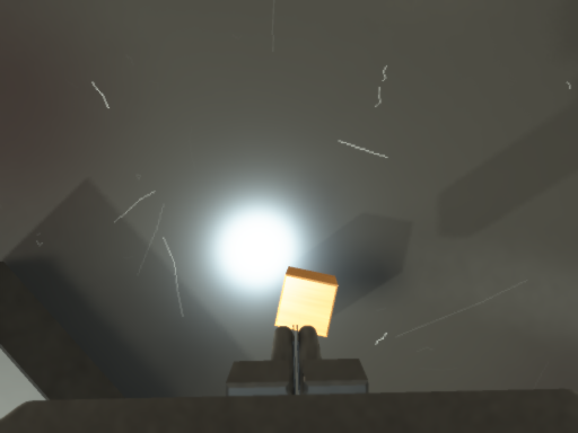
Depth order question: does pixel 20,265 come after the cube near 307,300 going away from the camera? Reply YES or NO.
YES
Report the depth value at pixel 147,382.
21.9 centimetres
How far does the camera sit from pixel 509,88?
20.3 centimetres
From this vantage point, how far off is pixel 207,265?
21.5 centimetres
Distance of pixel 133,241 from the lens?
21.7 centimetres
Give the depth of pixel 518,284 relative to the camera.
20.5 centimetres
